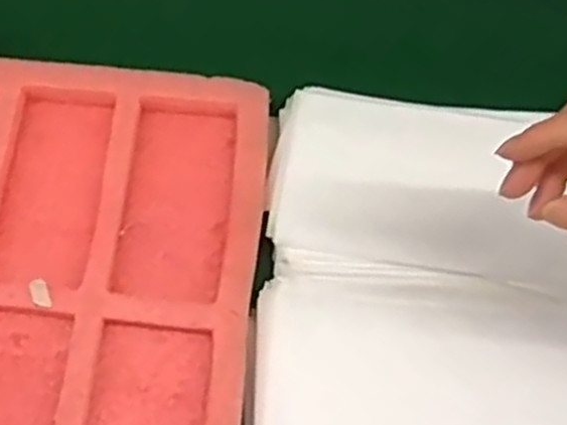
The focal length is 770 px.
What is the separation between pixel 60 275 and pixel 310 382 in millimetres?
168

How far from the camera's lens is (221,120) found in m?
0.535

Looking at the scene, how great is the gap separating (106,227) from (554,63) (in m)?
0.413

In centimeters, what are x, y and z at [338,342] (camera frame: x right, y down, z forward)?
(3.3, 7.8, 46.9)

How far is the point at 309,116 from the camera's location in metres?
0.520

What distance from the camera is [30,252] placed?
48.2cm

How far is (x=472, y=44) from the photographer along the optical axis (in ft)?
2.257

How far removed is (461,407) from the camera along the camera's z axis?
18.06 inches

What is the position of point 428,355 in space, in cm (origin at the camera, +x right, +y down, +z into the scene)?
(8.5, 8.5, 47.2)

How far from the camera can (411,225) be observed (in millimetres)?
496

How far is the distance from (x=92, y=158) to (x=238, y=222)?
11.0 centimetres

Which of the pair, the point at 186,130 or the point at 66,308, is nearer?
the point at 66,308

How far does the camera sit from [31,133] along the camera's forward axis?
1.692 ft

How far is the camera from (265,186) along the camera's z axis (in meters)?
0.507

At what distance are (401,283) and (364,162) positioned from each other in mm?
80

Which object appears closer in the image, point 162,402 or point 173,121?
point 162,402

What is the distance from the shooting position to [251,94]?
52.7cm

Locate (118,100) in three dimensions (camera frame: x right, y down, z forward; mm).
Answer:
(-111, -76, 518)

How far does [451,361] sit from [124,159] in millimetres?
236

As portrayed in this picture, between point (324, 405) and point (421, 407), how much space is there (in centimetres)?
5.5
